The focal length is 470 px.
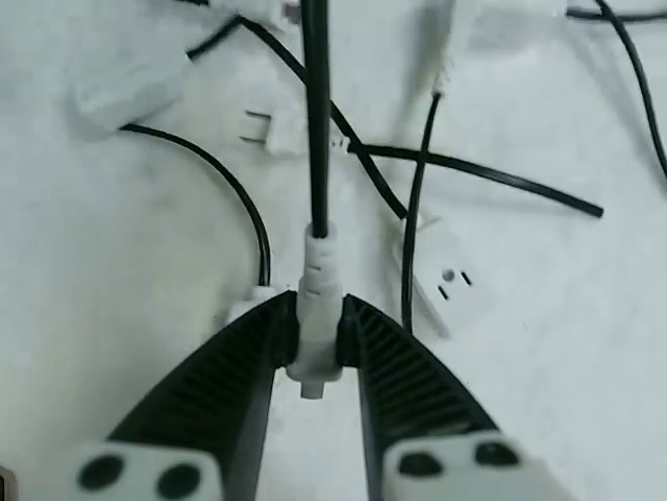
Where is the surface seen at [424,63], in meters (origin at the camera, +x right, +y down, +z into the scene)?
(0.049, -0.092, 0.242)

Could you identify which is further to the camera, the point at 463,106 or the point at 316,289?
the point at 463,106

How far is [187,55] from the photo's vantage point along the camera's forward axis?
25.1 centimetres

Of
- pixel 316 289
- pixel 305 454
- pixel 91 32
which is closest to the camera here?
pixel 316 289

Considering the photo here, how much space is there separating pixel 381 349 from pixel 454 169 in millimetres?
136

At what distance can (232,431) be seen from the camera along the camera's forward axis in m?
0.084

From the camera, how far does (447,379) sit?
0.098 m

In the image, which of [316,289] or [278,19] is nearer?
[316,289]

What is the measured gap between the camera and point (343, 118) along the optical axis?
0.757 feet

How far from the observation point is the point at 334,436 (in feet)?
0.726

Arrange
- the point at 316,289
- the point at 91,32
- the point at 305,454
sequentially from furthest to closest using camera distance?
the point at 91,32
the point at 305,454
the point at 316,289

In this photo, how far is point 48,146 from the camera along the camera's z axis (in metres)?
0.248

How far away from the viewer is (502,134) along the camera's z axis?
234mm

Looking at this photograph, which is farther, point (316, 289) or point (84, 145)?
point (84, 145)

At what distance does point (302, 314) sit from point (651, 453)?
18.9cm

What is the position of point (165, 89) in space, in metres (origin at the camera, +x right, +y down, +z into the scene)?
(-0.085, -0.080, 0.248)

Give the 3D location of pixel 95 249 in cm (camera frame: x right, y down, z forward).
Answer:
(-11.5, 0.3, 23.6)

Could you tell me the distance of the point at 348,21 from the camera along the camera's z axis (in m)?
0.248

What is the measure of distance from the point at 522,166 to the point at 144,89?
194 mm

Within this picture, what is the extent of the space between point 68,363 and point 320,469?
0.426 feet

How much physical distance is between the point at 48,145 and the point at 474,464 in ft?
0.841

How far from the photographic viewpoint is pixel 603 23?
0.240 m

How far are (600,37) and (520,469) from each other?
241 mm
